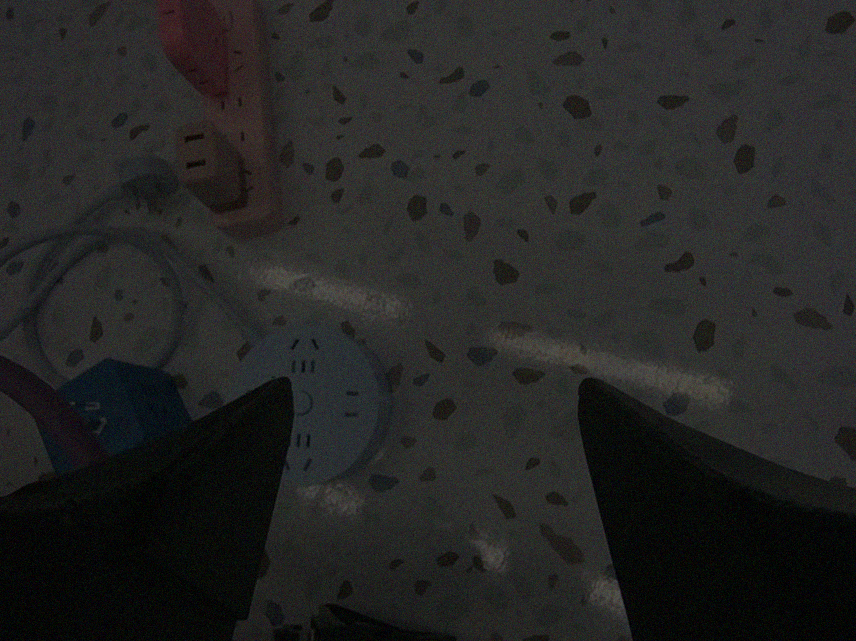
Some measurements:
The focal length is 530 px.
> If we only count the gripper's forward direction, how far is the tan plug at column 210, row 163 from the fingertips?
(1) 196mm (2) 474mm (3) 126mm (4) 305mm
1
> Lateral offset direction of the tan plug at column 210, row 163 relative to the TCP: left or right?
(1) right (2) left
2
